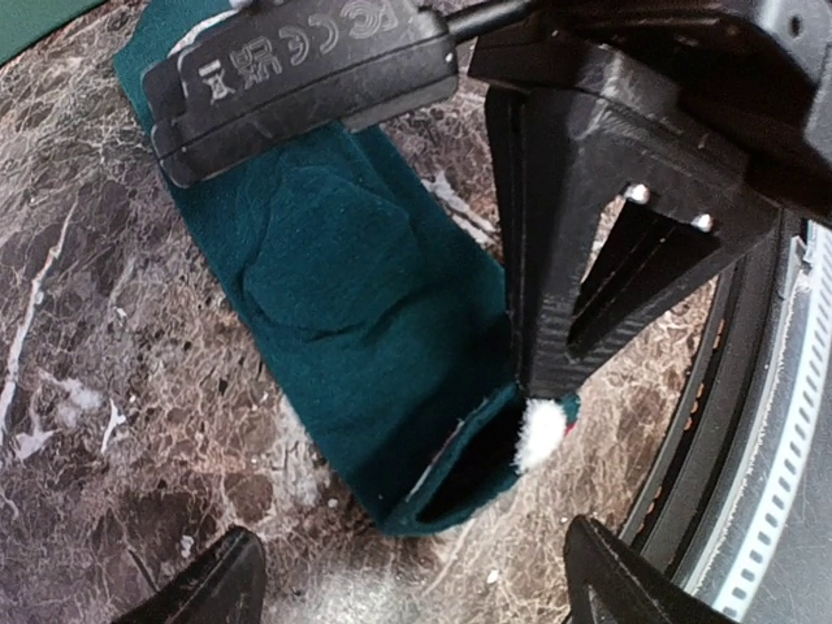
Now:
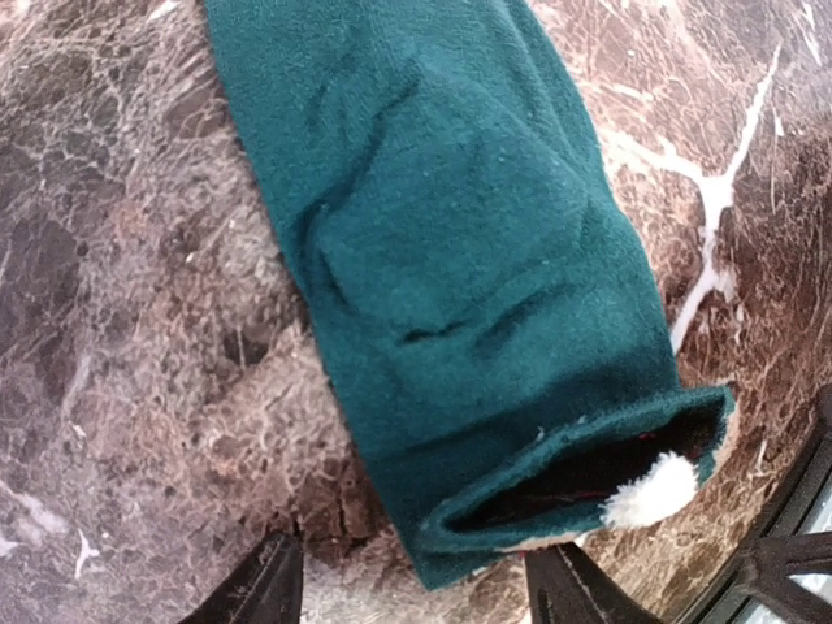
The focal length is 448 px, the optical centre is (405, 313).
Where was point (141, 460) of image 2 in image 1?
[167, 325]
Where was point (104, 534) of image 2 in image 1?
[132, 398]
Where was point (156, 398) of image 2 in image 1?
[181, 277]
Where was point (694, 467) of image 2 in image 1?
moved
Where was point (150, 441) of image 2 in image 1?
[175, 308]
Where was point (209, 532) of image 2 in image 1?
[216, 376]
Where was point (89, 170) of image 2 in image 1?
[136, 149]
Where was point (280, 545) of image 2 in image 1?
on the gripper
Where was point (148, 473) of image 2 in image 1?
[172, 334]
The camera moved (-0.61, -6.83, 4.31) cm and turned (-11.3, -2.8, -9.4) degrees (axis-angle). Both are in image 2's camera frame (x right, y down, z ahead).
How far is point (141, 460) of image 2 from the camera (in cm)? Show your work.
In image 1: (167, 325)
Lens distortion: too large to triangulate
Estimated depth ≈ 8.8 cm
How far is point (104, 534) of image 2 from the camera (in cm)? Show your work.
In image 1: (132, 398)
Lens distortion: too large to triangulate
Estimated depth ≈ 8.6 cm
